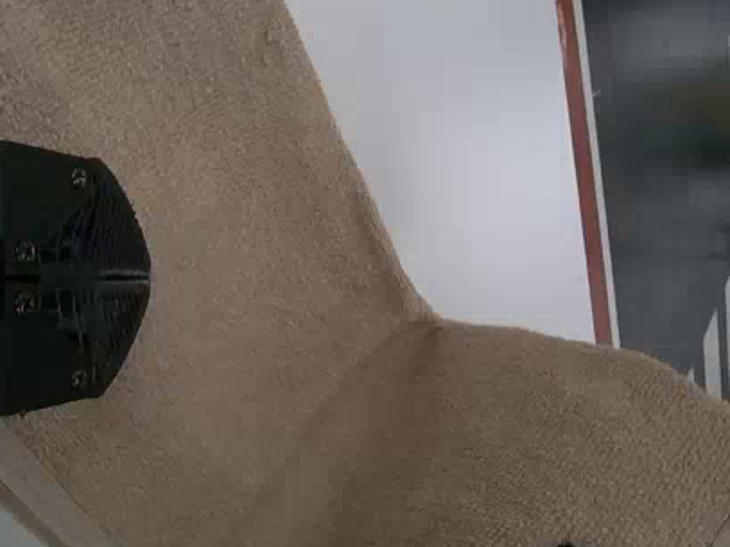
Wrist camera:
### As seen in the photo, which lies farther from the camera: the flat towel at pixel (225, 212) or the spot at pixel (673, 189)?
the spot at pixel (673, 189)

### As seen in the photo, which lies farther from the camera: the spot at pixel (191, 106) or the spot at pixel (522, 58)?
the spot at pixel (522, 58)

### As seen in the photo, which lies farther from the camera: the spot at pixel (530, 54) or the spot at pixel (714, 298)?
the spot at pixel (714, 298)

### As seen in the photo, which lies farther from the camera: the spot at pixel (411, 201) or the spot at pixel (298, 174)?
the spot at pixel (411, 201)

